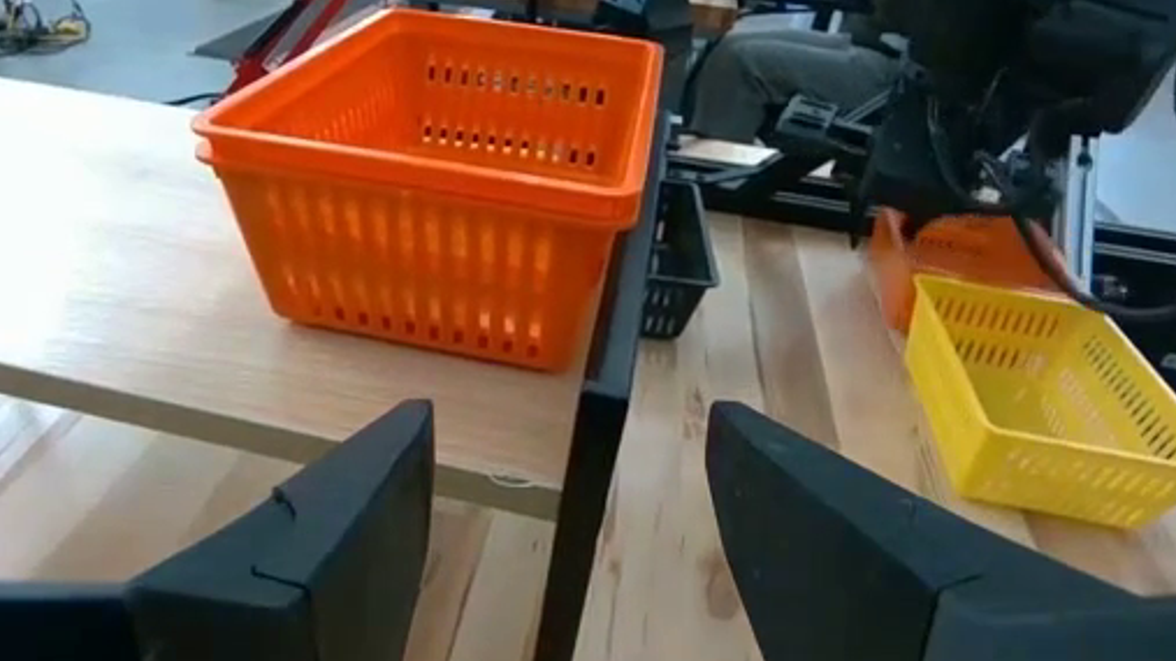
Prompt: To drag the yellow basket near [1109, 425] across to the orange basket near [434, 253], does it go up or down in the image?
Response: up

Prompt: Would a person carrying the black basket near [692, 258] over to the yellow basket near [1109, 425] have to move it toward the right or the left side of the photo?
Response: right

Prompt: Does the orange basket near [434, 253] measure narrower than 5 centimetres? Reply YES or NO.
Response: NO.

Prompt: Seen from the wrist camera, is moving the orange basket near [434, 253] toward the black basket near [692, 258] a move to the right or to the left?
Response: right

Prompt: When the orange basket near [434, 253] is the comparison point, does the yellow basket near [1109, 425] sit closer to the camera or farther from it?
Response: farther

